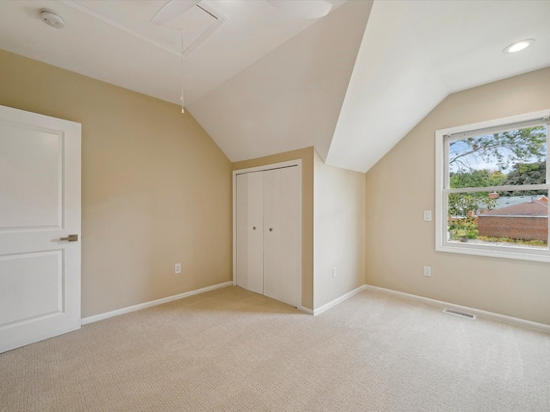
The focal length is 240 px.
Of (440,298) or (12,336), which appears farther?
(440,298)

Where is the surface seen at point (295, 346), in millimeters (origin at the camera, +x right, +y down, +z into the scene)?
(169, 1227, 2095)

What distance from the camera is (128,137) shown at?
2.69 m

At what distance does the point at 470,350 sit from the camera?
2.10m

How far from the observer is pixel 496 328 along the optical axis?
8.20ft

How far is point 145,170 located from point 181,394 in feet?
7.60

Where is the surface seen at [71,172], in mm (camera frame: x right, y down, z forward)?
(-1966, -325, 2210)

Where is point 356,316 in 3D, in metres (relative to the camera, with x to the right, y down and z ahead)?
(0.90, 1.24, 2.73)

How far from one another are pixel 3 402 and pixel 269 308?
2.19m

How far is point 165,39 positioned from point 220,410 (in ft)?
8.91

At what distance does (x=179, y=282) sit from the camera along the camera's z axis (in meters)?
3.13

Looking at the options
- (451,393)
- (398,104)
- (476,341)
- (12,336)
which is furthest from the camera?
(398,104)

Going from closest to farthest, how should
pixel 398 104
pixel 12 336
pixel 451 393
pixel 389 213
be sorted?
pixel 451 393 → pixel 12 336 → pixel 398 104 → pixel 389 213

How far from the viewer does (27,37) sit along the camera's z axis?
73.1 inches

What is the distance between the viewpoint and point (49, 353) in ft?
6.16

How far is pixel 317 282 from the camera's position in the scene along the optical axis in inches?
110

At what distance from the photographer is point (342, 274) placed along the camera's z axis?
323 centimetres

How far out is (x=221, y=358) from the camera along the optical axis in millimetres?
1902

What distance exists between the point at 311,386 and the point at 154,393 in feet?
3.41

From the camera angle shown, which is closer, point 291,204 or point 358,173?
point 291,204

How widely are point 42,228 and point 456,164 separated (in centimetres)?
454

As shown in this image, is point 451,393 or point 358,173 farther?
point 358,173

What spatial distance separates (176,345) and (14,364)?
3.83ft
